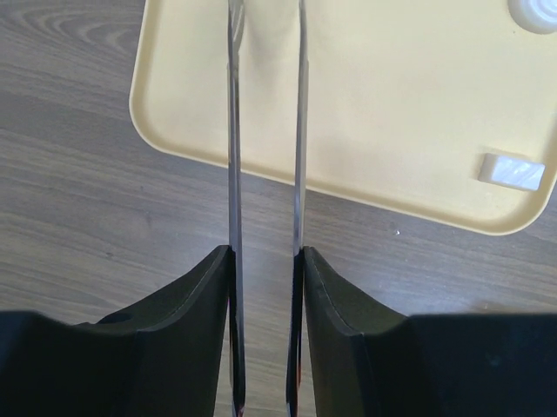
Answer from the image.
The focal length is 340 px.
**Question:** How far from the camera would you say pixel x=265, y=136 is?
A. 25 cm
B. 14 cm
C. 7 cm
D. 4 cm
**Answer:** A

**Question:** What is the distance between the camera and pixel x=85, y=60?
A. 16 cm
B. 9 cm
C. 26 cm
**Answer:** C

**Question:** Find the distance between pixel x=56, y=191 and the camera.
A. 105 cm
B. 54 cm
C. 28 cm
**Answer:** C

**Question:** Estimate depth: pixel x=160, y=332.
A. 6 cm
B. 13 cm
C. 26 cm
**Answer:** A

